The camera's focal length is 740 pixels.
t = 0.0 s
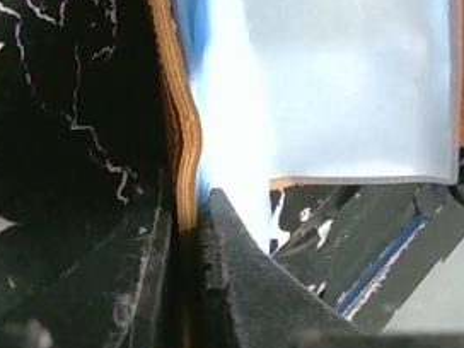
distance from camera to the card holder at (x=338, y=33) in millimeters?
171 millimeters

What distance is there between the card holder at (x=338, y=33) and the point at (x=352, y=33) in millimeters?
3 millimeters

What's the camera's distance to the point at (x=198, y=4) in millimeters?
142 millimeters

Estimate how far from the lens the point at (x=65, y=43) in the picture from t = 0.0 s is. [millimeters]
160 millimeters

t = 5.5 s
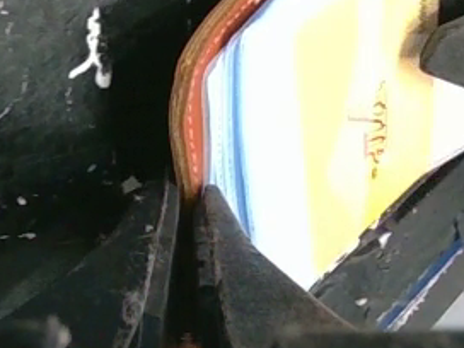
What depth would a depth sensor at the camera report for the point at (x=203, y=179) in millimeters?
139 millimeters

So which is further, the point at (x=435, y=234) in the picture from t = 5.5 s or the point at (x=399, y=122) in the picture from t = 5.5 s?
the point at (x=435, y=234) in the picture from t = 5.5 s

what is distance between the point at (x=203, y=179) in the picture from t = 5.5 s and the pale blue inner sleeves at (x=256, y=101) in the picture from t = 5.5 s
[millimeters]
19 millimeters

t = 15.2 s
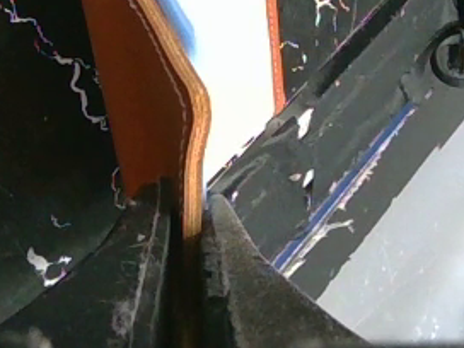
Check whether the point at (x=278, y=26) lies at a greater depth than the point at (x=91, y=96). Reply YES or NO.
YES

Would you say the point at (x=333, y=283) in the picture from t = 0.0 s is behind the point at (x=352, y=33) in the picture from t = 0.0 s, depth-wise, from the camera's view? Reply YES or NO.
YES

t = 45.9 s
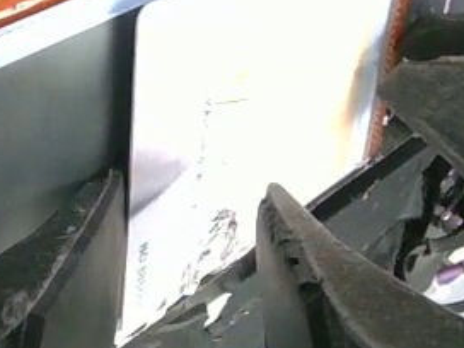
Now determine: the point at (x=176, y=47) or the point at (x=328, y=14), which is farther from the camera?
the point at (x=328, y=14)

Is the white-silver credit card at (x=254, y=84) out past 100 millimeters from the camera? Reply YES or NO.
YES

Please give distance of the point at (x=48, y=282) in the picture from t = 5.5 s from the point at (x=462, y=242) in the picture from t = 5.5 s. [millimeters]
285 millimeters

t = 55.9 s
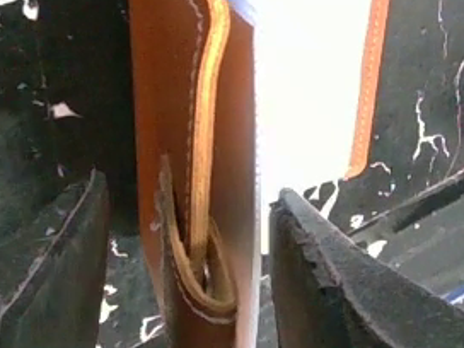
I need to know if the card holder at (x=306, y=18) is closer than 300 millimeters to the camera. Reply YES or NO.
YES

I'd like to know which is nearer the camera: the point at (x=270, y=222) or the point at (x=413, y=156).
the point at (x=270, y=222)

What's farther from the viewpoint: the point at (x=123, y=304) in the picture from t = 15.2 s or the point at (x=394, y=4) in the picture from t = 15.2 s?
the point at (x=394, y=4) in the picture from t = 15.2 s

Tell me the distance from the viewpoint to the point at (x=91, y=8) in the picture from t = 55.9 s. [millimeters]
175 millimeters

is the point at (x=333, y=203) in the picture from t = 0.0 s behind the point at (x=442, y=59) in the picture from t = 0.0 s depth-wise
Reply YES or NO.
YES

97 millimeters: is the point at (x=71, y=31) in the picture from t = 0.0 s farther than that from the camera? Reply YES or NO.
YES

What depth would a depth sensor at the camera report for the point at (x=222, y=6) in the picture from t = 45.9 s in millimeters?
144 millimeters

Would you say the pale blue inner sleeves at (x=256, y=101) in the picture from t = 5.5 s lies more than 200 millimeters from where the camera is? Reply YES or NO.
NO

